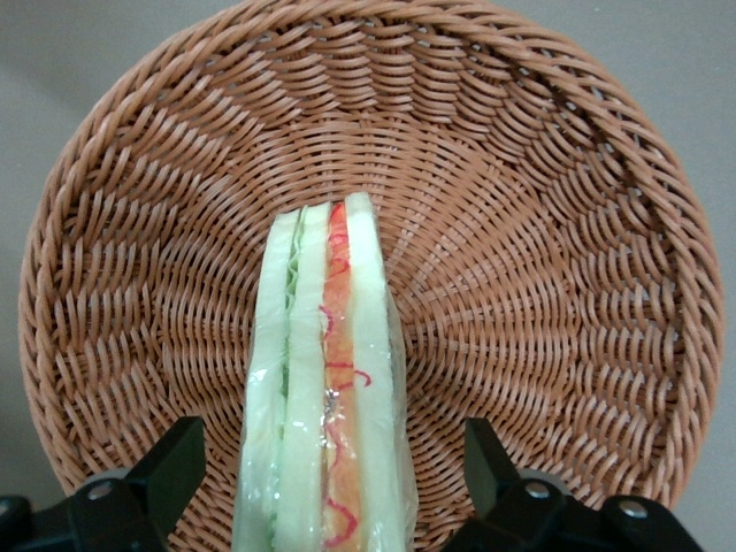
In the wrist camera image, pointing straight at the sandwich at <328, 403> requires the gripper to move up.
